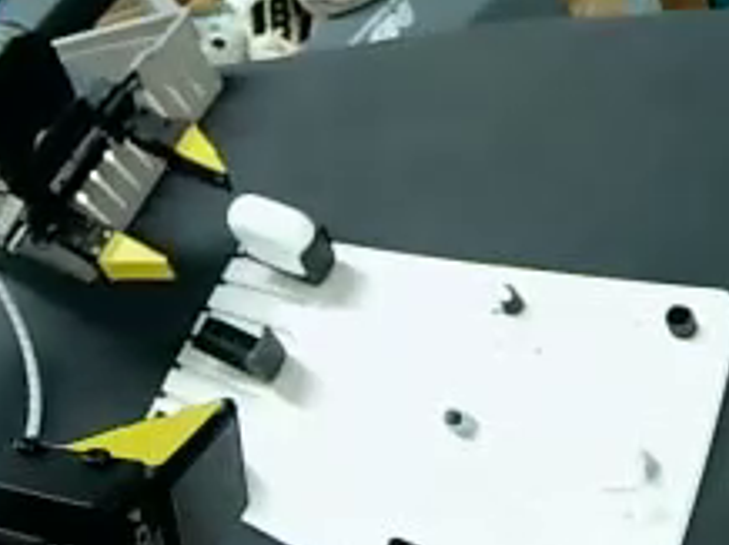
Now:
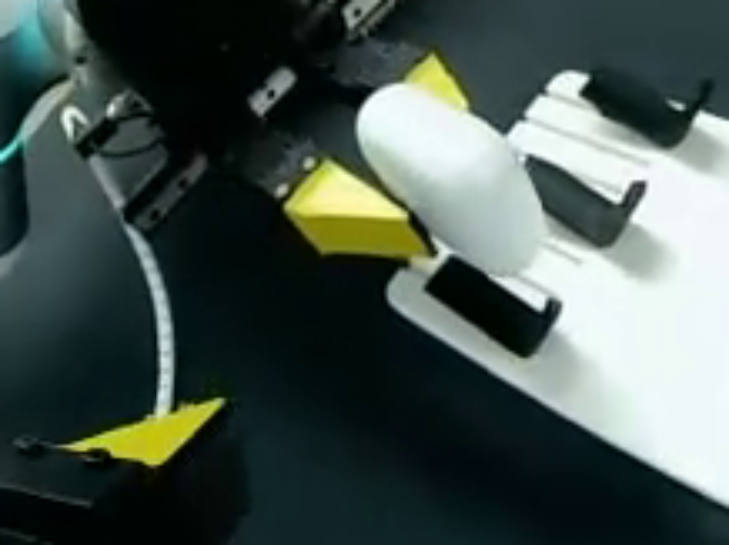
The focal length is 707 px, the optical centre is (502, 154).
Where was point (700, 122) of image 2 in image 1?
[343, 256]
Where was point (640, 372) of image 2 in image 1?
[298, 483]
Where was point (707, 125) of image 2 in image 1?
[350, 258]
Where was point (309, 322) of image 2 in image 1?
hidden
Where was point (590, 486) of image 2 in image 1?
out of view
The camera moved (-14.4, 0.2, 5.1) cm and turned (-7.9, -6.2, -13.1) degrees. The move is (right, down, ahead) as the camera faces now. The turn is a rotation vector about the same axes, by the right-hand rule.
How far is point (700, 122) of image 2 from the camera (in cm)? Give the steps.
In image 1: (343, 256)
Lens distortion: small
Without the rotation = (343, 256) rotated by (7.9, 6.2, 13.1) degrees = (415, 129)
Parallax in x = 415 - 700 = -285 px
Pixels from centre = 415 - 502 = -87 px
Depth = (focal length × move right - pixels from centre × move ahead) / parallax = (707 × (-14.4) - (-87) × 5.1) / (-285) = (-10180.8 - (-443.7)) / (-285) = -9737.1 / (-285) = 34.2 cm
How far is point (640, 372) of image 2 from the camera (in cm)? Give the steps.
In image 1: (298, 483)
Lens distortion: too large to triangulate
Depth by eye ≈ 26.8 cm
